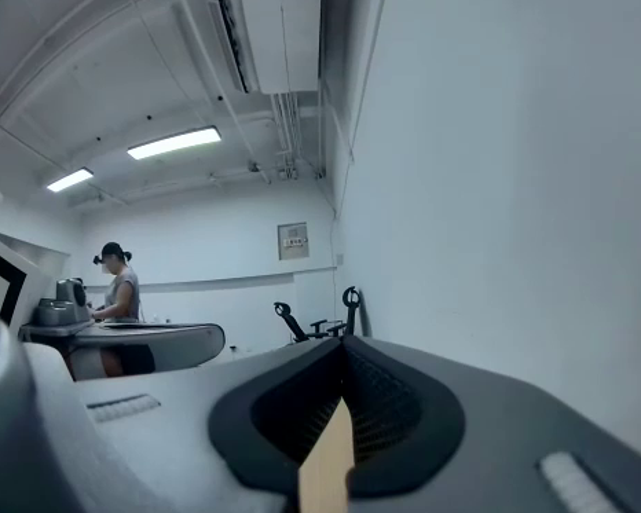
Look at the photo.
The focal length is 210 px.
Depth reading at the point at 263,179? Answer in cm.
318 centimeters.
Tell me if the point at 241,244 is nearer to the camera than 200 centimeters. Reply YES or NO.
NO.
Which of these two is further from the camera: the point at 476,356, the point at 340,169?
The point at 340,169.
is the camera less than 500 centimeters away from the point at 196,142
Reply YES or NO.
YES.
